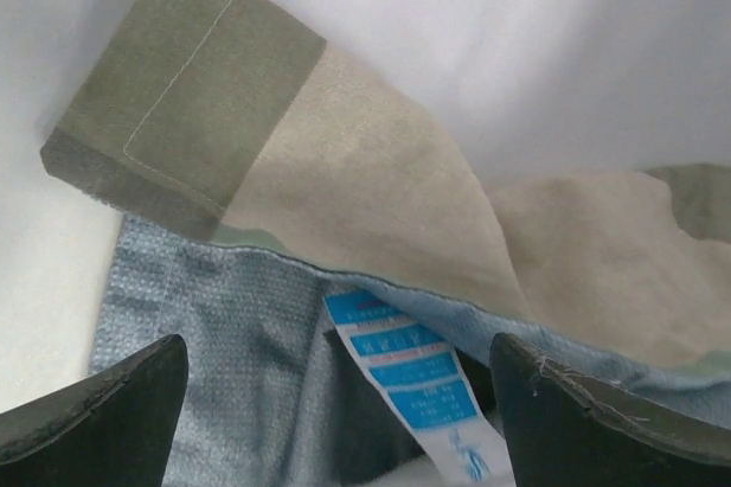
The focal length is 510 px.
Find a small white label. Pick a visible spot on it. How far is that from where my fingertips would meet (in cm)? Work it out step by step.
Where the fingertips would meet: at (338, 346), depth ≈ 14.9 cm
Small white label: at (408, 361), depth ≈ 19.7 cm
Forward = object depth - fingertip depth = 19.7 - 14.9 = 4.8 cm
Right of the fingertips ≈ 2.6 cm
Down from the fingertips ≈ 1.2 cm
Straight-line distance = sqrt(forward^2 + right^2 + down^2) = sqrt(4.8^2 + 2.6^2 + 1.2^2) = 5.6 cm
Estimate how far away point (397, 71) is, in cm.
21.7
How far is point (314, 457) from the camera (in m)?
0.215
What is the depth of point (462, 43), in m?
0.230
